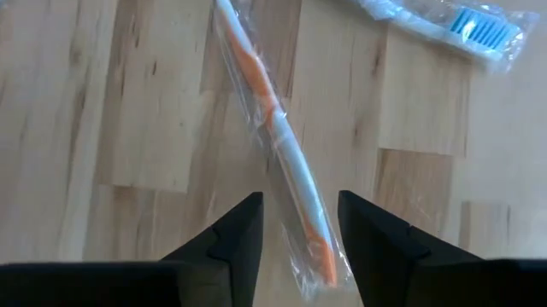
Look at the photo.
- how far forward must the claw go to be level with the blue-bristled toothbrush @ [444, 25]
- Approx. 48 mm.
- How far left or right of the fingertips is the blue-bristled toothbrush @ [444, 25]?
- My estimate is 69 mm right.
